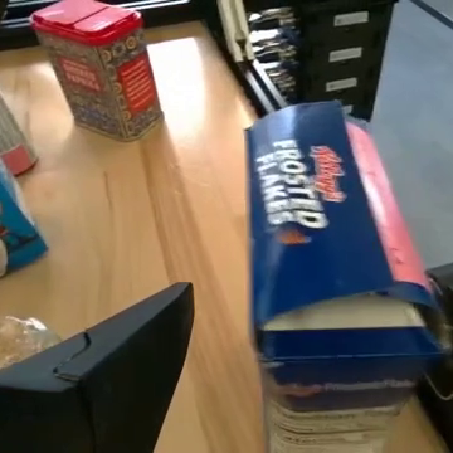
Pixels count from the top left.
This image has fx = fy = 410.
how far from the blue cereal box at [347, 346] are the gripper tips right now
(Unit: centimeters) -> 3.4 centimeters away.
